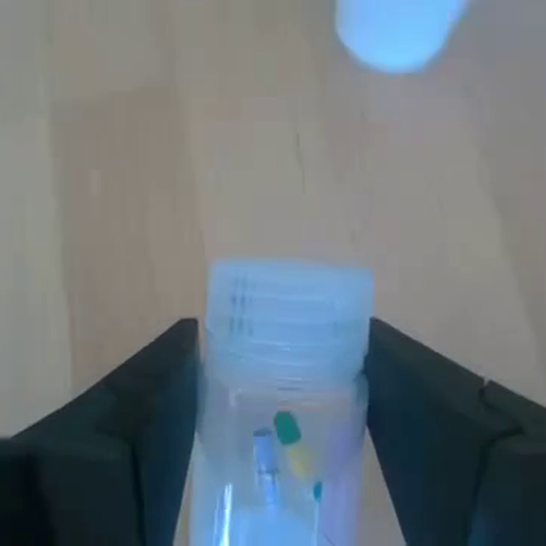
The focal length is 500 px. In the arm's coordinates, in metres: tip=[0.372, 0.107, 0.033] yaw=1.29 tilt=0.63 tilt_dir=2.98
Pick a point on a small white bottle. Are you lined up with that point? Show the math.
Small white bottle: at (278, 470)
Where the gripper would land if lowered vertically: (276, 358)
Error right in the image ≈ -0.001 m
Error up in the image ≈ -0.023 m
Image right, in the arm's axes = (cos(yaw), sin(yaw)) = (cos(1.29), sin(1.29)) = (0.277, 0.961)
Image up, in the arm's axes = (-sin(yaw), cos(yaw)) = (-0.961, 0.277)
Move = error right · image right + error up · image up = -0.001 · (0.277, 0.961) + (-0.023) · (-0.961, 0.277) = (0.022, -0.007) m
Target = tip + move = (0.372, 0.107) + (0.022, -0.007) = (0.394, 0.100) m
Distance to move = √(0.022² + (-0.007)²) = 0.023 m
Lined up (within 0.02 m)? 0.023 ≥ 0.02, so no
